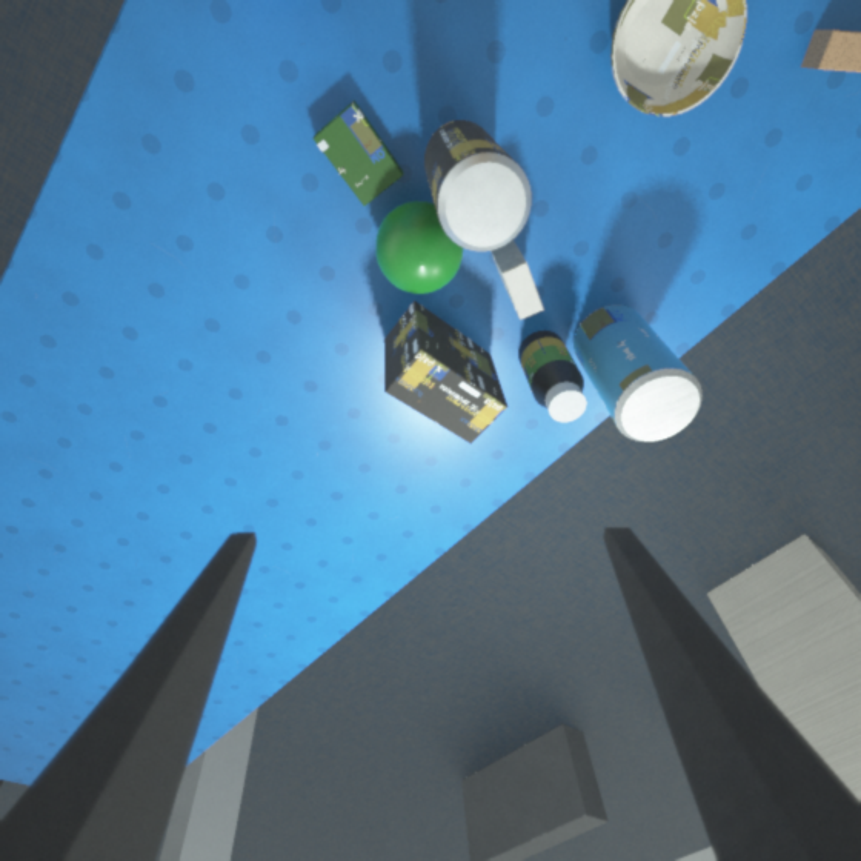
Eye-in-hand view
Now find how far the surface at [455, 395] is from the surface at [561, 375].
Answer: 9.0 cm
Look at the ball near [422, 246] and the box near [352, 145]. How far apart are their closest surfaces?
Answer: 1.5 cm
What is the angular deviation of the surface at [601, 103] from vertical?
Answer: 90 degrees
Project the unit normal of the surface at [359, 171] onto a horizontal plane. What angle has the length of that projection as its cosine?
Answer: 90 degrees
